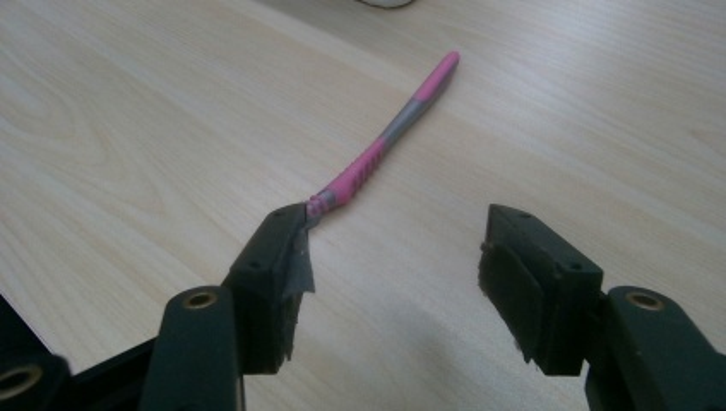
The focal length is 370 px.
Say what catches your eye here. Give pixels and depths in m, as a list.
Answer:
- toothbrush (386,146): 0.181 m

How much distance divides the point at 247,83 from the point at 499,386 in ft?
0.63

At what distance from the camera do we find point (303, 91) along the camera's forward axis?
20.7cm

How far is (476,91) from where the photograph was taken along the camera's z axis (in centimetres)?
20.7

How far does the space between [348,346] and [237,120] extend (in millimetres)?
128

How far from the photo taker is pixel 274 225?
3.37 inches

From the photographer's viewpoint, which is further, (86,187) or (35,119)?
(35,119)

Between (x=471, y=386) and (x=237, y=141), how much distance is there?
15.2cm

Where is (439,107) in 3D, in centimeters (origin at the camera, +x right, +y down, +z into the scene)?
(4.1, -5.3, 20.1)

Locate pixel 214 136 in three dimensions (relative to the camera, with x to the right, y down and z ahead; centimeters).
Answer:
(-7.6, -3.5, 19.1)

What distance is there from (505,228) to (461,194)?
8.5 centimetres

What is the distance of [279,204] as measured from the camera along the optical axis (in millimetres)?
170

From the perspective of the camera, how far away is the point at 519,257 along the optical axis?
3.22 inches

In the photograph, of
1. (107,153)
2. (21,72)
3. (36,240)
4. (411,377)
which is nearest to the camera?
(411,377)

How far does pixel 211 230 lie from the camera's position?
0.16m

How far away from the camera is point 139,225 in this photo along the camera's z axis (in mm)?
165

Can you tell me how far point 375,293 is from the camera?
0.15 m

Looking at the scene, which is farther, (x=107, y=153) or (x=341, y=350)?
(x=107, y=153)
